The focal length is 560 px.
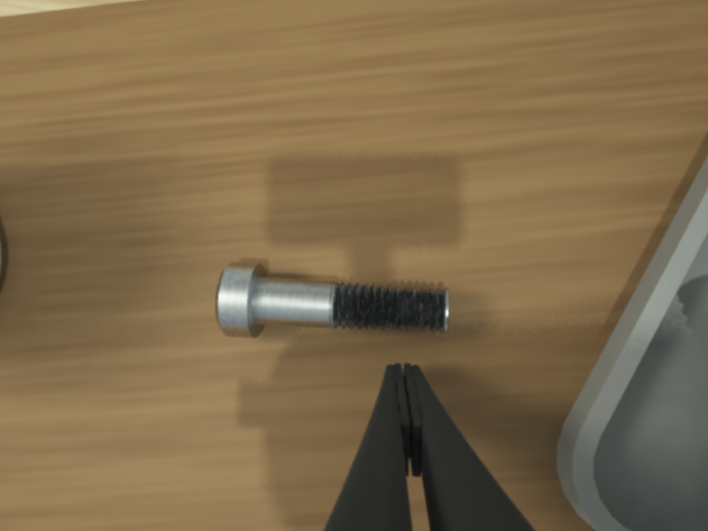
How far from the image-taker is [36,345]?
8.03 inches

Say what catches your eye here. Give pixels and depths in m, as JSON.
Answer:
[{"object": "bolt", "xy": [319, 303], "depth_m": 0.175}]

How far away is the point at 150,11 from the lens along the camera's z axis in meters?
0.226

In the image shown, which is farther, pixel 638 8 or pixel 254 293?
pixel 638 8

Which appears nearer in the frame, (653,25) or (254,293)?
(254,293)

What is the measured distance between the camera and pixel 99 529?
189mm

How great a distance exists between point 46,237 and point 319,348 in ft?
0.366

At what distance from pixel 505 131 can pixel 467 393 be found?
3.70 inches

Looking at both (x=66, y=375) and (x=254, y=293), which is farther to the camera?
(x=66, y=375)

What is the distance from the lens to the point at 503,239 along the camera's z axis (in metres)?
0.193

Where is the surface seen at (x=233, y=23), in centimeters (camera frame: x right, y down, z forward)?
(-4.7, -9.6, 22.1)

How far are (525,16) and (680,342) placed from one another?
130 millimetres

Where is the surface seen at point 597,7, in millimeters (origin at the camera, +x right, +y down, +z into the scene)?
(92, -97, 206)

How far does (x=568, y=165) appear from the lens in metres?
0.196

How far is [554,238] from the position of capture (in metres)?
0.192

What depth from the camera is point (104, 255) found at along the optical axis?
0.682ft

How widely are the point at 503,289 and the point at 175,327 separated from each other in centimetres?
11.6

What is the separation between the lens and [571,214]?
0.632ft
